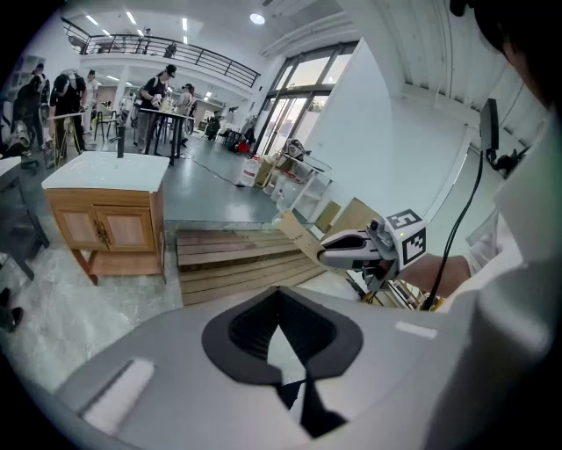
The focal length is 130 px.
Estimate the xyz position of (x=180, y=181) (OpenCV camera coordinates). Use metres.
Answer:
(-1.238, -0.530, 1.377)

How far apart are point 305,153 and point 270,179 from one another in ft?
2.641

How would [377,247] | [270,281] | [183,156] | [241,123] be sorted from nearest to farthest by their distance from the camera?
1. [377,247]
2. [270,281]
3. [183,156]
4. [241,123]

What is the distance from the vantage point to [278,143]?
11.324 ft

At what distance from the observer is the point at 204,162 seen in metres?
2.233

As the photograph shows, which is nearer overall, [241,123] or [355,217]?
[355,217]

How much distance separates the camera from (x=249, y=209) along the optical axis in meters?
1.612

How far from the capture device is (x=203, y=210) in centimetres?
118.7

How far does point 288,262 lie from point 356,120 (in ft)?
7.736

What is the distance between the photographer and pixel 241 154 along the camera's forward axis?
13.897ft

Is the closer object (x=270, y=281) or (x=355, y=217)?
(x=270, y=281)

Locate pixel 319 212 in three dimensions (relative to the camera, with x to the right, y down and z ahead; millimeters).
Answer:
(610, -187, 2027)

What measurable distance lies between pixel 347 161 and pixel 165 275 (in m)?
2.540

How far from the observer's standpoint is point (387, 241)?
0.177 meters

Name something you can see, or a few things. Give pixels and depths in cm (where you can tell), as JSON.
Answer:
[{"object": "tan slab", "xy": [299, 235], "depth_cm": 20.0}, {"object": "sink counter", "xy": [105, 171]}]

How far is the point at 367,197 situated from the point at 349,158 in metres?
0.662

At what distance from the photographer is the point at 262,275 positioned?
1139mm

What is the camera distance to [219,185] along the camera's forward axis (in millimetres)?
1771
